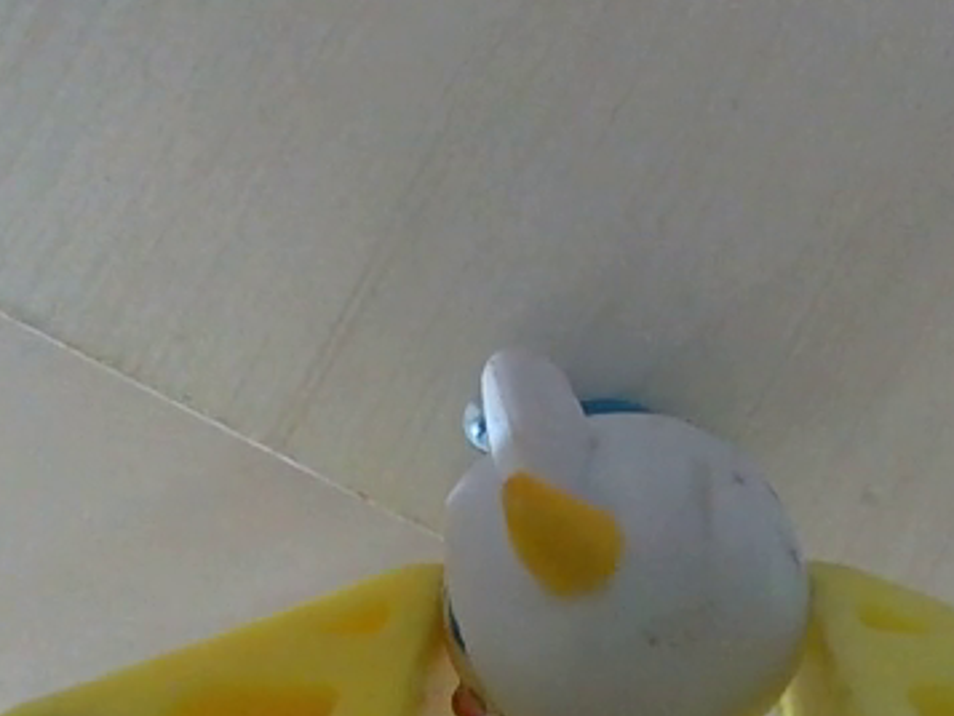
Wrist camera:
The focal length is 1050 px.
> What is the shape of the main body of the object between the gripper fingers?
Rounded, like a dome
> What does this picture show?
A white toy-like object with a yellow-orange patch sits between two yellow gripper fingers above a pale wood-like surface.
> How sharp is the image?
Soft and slightly blurry
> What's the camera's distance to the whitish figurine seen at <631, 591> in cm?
Approximately 7.5 centimetres.
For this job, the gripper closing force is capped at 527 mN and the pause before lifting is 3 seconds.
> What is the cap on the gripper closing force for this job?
The gripper closing force is capped at 527 mN.
